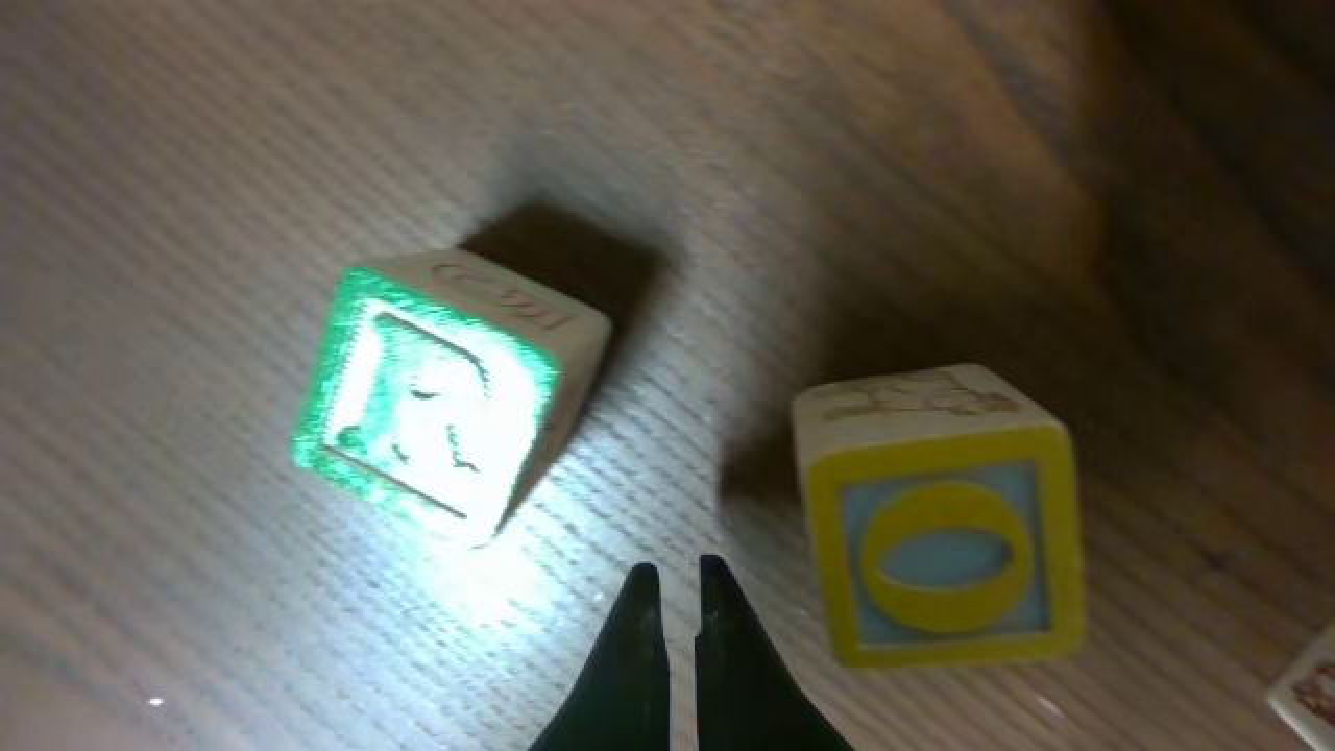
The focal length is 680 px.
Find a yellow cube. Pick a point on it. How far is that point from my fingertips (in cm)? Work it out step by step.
Where the fingertips would meet: pixel (659, 620), depth ≈ 9.5 cm
Yellow cube: pixel (933, 455), depth ≈ 7.8 cm
Forward = object depth - fingertip depth = 7.8 - 9.5 = -1.7 cm
Right of the fingertips ≈ 3.2 cm
Down from the fingertips ≈ -2.5 cm
Total distance = √(forward² + right² + down²) = √((-1.7)² + 3.2² + (-2.5)²) = 4.4 cm
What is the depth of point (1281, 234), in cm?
9.3
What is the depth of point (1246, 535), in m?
0.10
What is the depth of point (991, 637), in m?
0.08
